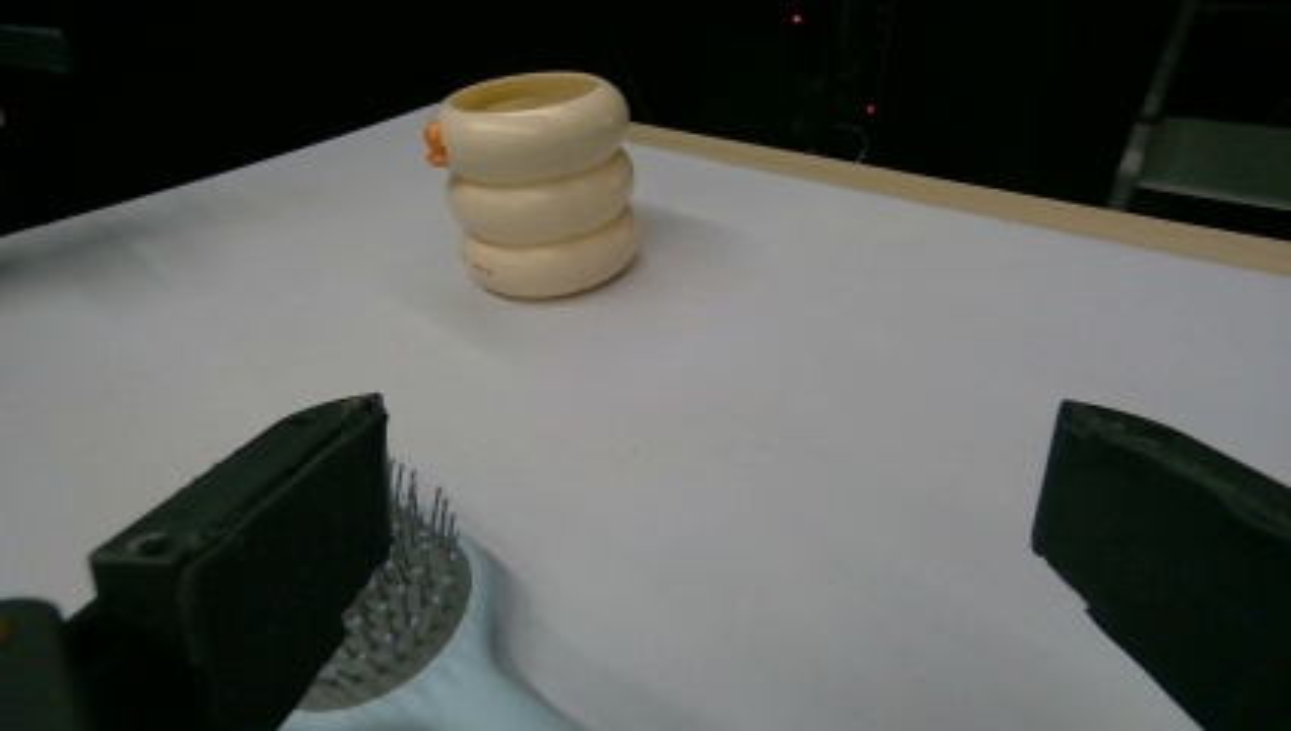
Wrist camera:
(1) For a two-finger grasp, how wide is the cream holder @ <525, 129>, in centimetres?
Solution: Somewhere near 9.4 centimetres.
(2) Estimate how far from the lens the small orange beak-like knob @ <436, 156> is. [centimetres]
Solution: Somewhere near 32.9 centimetres.
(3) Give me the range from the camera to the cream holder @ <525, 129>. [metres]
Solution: Estimated at 0.310 metres.
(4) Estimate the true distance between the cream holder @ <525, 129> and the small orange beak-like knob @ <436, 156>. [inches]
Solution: Roughly 2.0 inches.
